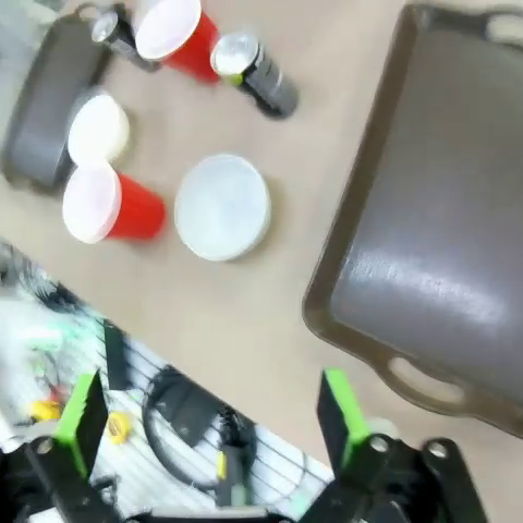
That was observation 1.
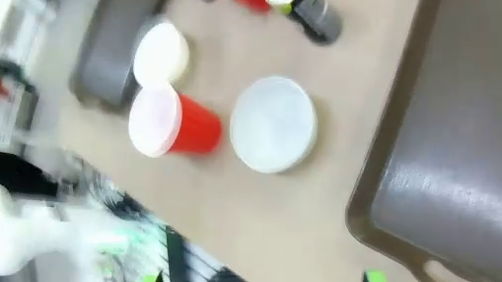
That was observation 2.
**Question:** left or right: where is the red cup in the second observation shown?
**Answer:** left

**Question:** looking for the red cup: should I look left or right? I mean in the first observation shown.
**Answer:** left

